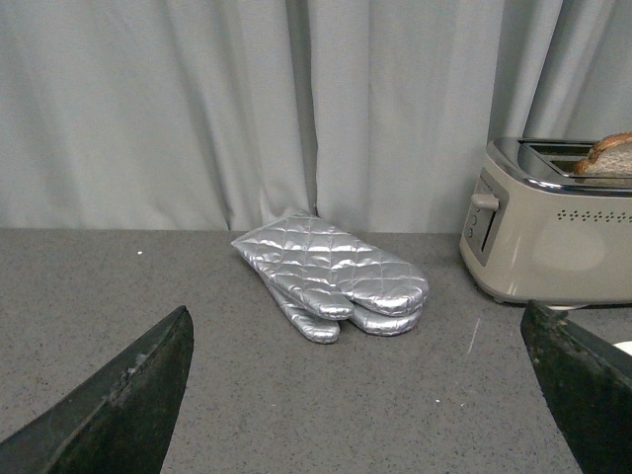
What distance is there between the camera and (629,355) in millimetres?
76

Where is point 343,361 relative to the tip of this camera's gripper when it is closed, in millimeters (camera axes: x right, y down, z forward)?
(21, 115, 341)

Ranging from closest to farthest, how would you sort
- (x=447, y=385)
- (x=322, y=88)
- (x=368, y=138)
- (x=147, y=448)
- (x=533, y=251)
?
(x=147, y=448) → (x=447, y=385) → (x=533, y=251) → (x=322, y=88) → (x=368, y=138)

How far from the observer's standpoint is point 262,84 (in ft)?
1.739

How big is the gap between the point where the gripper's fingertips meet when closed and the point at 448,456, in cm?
32.3

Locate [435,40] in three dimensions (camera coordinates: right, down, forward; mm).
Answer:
(159, -267, 518)

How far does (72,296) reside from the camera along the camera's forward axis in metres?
0.520

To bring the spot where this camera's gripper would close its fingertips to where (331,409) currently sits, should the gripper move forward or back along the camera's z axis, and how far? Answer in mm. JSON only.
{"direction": "forward", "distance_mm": 288}

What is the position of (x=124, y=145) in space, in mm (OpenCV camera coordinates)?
(-288, -146, 591)

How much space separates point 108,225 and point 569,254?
687mm

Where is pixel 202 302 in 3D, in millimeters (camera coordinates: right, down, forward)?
(-149, 79, 520)

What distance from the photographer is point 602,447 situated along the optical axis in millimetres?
74

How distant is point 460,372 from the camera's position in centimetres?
43.2

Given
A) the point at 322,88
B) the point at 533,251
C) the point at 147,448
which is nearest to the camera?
the point at 147,448

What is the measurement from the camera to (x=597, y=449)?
76 mm

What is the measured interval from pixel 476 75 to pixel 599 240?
0.863ft

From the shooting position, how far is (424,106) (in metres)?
0.566

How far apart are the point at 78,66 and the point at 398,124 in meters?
0.451

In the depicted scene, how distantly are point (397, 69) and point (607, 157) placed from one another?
281 millimetres

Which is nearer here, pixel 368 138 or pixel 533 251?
pixel 533 251

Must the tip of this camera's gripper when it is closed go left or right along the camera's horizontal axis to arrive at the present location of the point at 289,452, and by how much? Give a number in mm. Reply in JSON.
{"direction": "left", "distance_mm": 33}

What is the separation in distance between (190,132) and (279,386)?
38.4cm

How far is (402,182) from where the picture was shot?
2.082 ft

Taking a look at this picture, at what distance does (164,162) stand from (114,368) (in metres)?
0.586

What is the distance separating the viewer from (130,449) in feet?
0.235

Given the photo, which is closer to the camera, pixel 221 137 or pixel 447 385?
pixel 447 385

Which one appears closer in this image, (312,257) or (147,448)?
(147,448)
